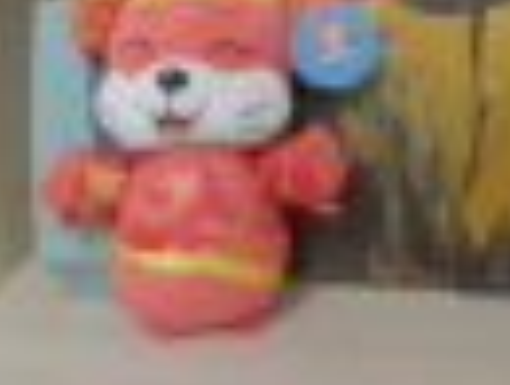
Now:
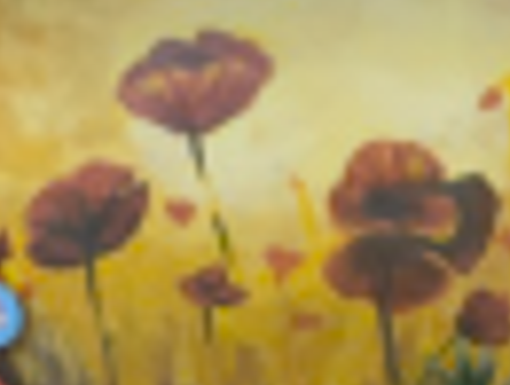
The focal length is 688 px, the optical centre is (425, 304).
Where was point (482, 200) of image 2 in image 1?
out of view
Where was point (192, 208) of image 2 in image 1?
out of view
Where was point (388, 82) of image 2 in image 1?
out of view
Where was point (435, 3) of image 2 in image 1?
out of view
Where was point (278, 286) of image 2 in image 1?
out of view
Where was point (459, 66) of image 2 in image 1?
out of view
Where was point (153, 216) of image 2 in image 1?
out of view
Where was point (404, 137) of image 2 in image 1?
out of view
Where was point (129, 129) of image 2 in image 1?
out of view
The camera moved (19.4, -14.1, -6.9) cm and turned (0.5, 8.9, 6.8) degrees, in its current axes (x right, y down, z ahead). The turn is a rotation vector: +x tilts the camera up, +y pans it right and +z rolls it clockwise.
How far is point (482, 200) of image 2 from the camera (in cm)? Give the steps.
Match in image 1: out of view, so can't triangulate
Estimated depth ≈ 48.1 cm
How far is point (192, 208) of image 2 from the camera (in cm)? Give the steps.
Match in image 1: out of view, so can't triangulate
Estimated depth ≈ 45.6 cm
